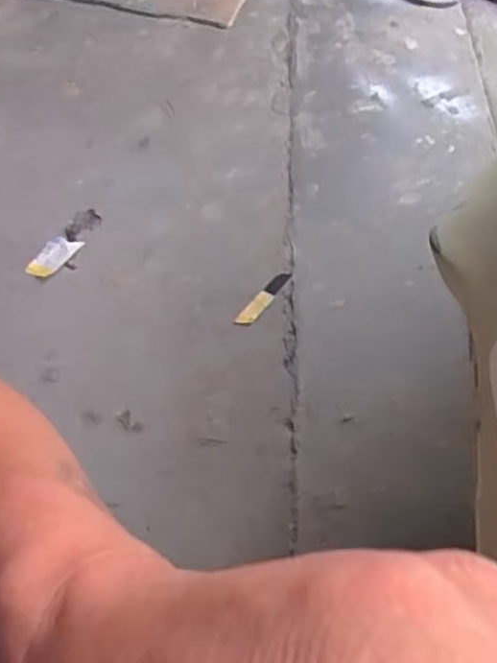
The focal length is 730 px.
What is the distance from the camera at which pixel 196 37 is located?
3.526 feet

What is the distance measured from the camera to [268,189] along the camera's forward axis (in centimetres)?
90.9

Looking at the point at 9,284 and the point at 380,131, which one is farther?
the point at 380,131

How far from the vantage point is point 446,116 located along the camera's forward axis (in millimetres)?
1046

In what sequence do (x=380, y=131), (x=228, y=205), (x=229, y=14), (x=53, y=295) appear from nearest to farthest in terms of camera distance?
(x=53, y=295) → (x=228, y=205) → (x=380, y=131) → (x=229, y=14)

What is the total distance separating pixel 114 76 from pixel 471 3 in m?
0.627

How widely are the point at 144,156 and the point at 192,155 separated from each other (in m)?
0.063

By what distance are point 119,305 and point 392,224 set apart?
348mm

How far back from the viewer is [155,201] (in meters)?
0.895

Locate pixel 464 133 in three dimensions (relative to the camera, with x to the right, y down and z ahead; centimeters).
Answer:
(29.4, -27.1, 102.5)

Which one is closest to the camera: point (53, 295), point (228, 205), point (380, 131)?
point (53, 295)

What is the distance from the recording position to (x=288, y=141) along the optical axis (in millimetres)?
969

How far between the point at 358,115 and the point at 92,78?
38.0 centimetres

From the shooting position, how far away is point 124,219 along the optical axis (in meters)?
0.878

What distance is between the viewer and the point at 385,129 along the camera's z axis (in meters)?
1.004

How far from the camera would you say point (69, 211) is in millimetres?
888

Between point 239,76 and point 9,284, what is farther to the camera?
point 239,76

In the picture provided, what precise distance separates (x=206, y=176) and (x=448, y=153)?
0.329m

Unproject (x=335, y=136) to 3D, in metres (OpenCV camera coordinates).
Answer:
(0.114, -0.261, 0.984)

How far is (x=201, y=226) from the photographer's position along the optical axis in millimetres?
881

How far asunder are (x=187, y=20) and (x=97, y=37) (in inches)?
5.47

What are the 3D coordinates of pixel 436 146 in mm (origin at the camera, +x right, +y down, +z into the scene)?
(249, -249, 999)
